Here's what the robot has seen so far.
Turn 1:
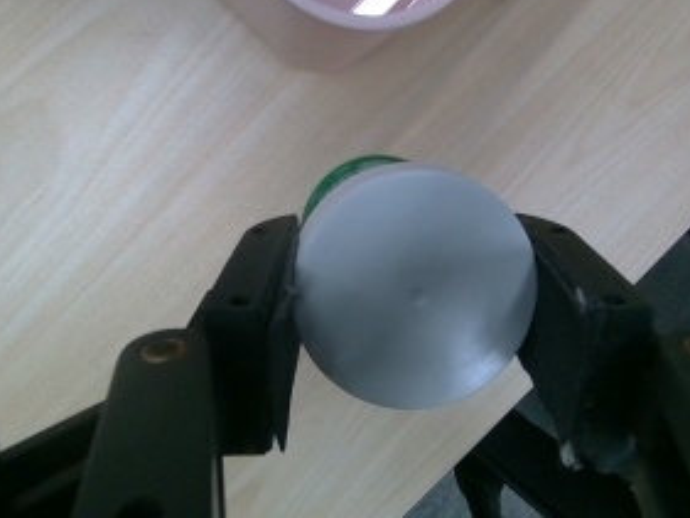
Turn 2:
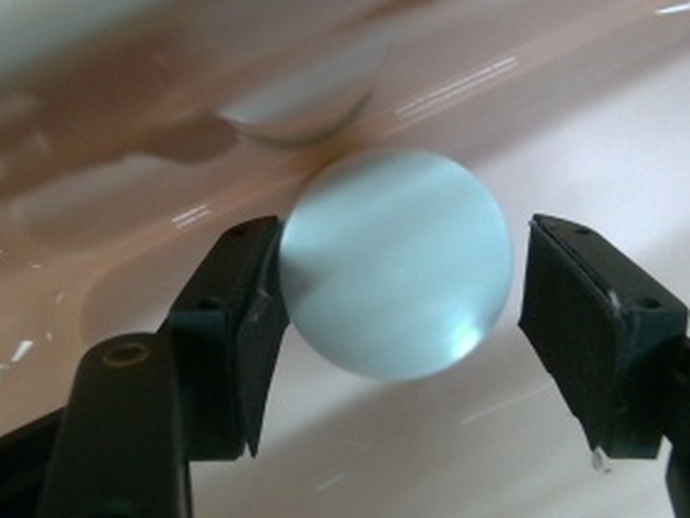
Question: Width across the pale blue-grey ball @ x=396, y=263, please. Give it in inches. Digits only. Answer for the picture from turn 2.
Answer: 1.5

